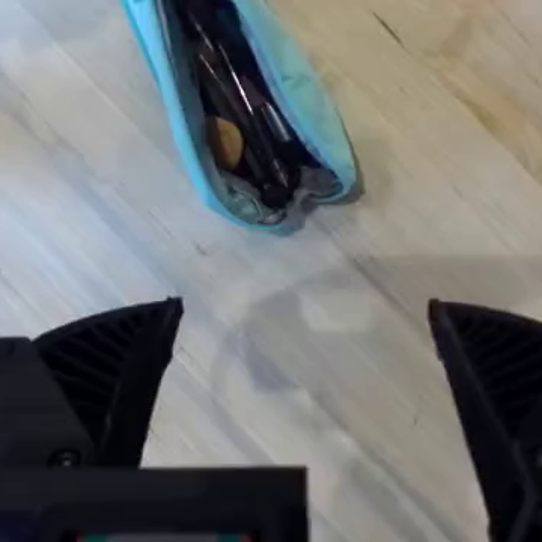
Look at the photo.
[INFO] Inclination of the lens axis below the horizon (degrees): 82
